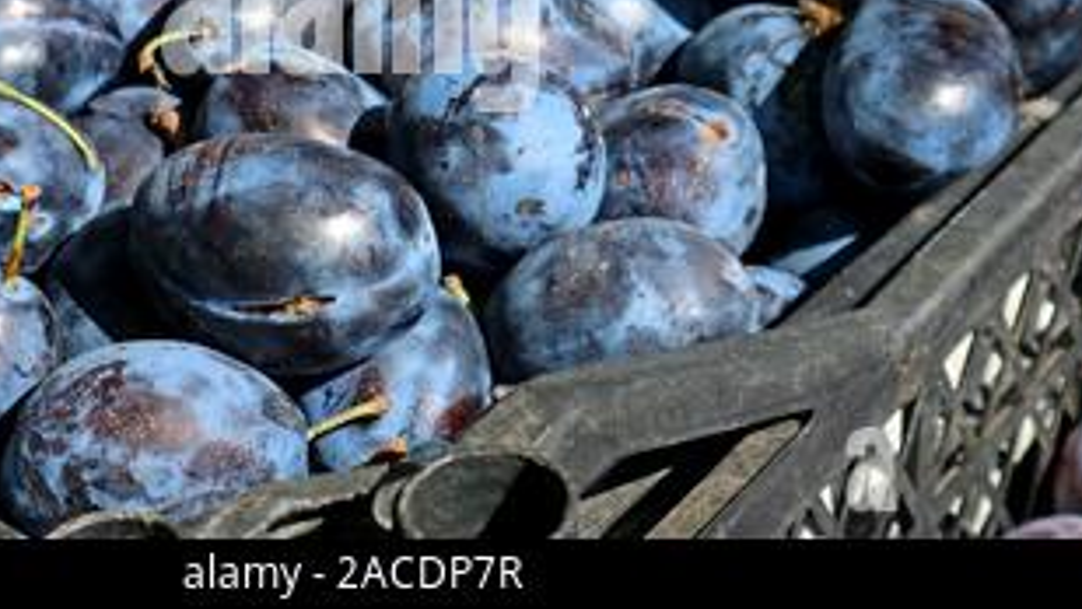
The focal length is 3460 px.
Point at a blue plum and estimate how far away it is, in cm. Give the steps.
Location: (285, 250)
Edges: (134, 218), (435, 281)
Apparent size = √((435 - 134)² + (281 - 218)²) = 308 px
Actual size ≈ 4.6 cm
Depth = focal length × actual size / apparent size = 3460 × 4.6 / 308 = 51.7 cm
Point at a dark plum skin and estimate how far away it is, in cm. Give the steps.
Location: (148, 435)
Edges: (5, 456), (299, 414)
Apparent size = √((299 - 5)² + (456 - 414)²) = 297 px
Actual size ≈ 4.3 cm
Depth = focal length × actual size / apparent size = 3460 × 4.3 / 297 = 50.1 cm
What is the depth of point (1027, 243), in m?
0.569
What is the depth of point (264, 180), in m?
0.516
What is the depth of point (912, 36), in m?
0.574
